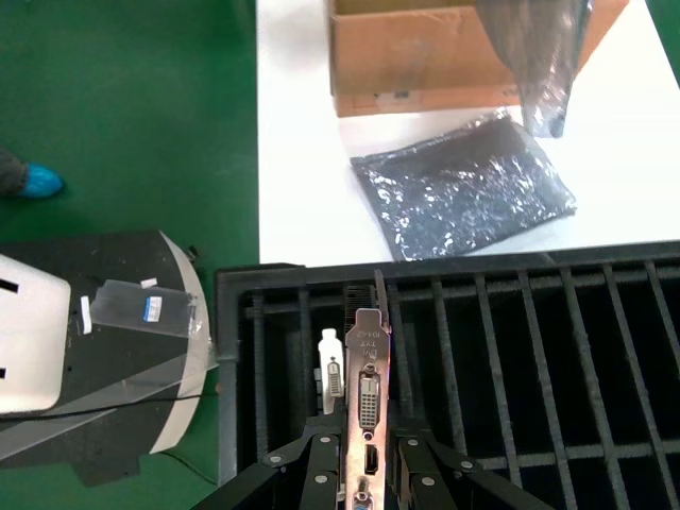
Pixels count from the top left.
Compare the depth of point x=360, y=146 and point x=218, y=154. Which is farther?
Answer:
Point x=218, y=154
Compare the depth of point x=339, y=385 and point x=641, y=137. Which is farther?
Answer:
Point x=641, y=137
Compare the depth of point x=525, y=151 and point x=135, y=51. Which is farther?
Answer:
Point x=135, y=51
